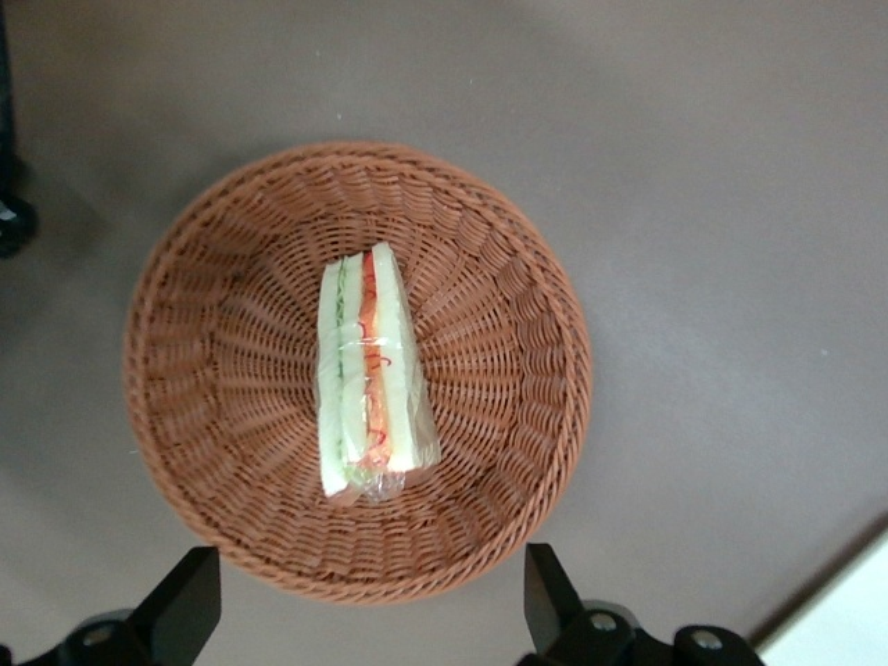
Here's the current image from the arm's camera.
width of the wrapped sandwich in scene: 2.2 in
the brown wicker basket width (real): 11.4 in
